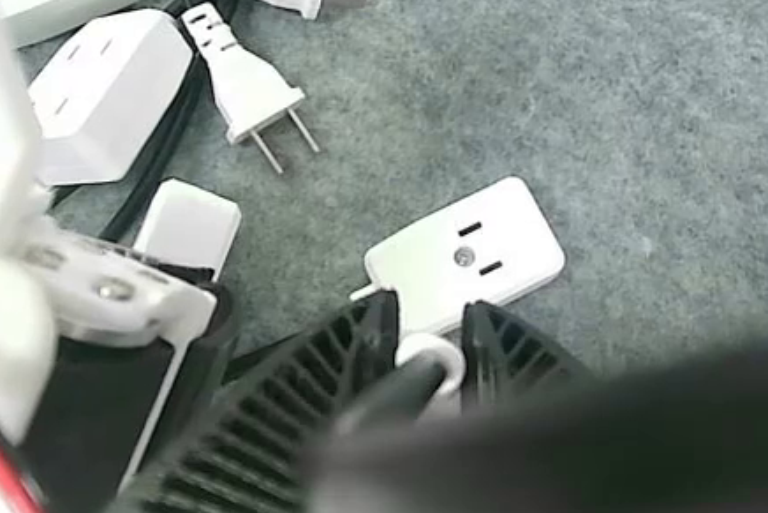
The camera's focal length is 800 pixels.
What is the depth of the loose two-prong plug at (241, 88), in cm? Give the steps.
Real span ~ 2.0 cm
Endpoints: (214, 99), (279, 74)
Apparent span = sqrt((279 - 214)**2 + (99 - 74)**2) = 70 px
Distance from the camera = focal length * real span / apparent span = 800 * 2.0 / 70 = 22.9 cm
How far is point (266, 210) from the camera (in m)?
0.235
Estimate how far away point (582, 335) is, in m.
0.235
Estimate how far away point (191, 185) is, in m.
0.233
